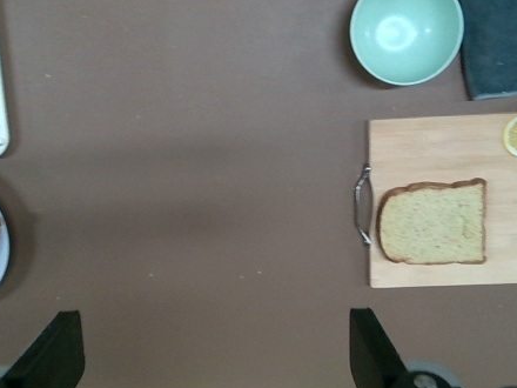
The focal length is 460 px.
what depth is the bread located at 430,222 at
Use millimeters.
619
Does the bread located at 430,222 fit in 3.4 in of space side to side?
No
